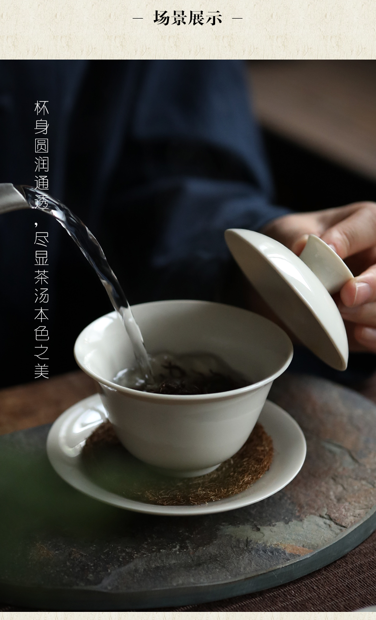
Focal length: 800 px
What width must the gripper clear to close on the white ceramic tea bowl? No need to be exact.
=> 83mm
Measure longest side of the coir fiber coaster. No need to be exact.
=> 81mm
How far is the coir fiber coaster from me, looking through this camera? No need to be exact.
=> 346mm
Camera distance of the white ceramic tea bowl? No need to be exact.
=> 321mm
